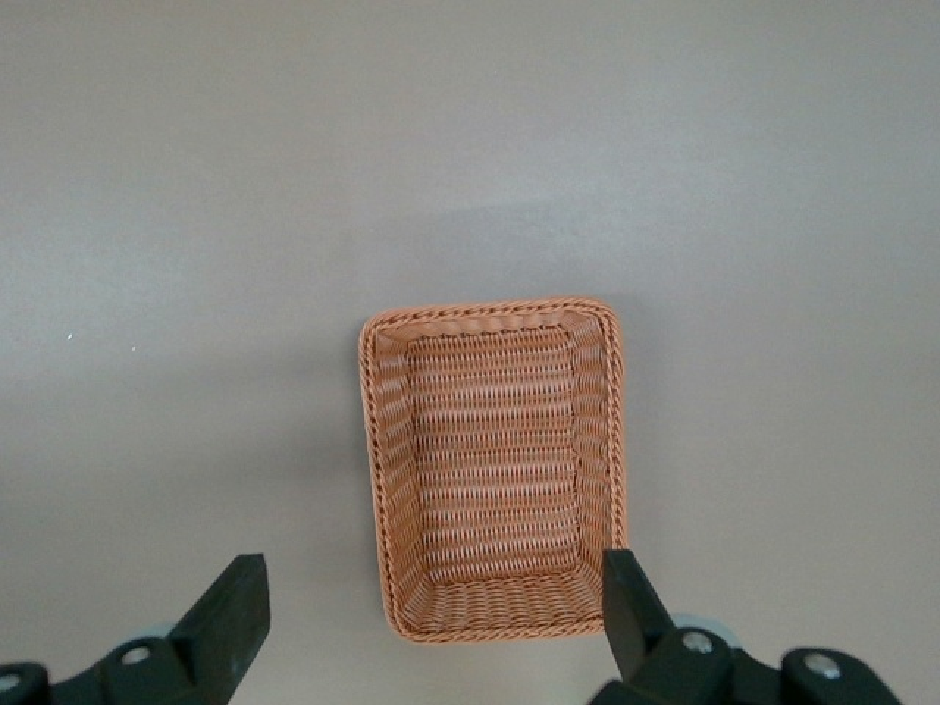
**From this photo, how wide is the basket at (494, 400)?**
24.3 centimeters

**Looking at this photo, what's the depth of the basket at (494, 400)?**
59.4 centimeters

